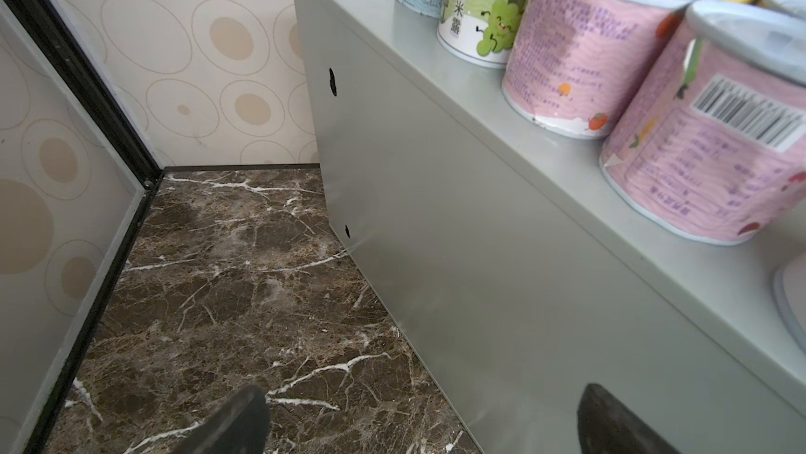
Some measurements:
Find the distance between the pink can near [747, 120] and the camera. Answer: 10.2 centimeters
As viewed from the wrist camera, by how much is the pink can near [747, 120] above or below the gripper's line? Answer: up: 7.1 centimeters
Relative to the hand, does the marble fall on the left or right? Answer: left
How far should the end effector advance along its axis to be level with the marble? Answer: 30.3 centimeters
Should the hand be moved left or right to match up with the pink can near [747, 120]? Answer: right
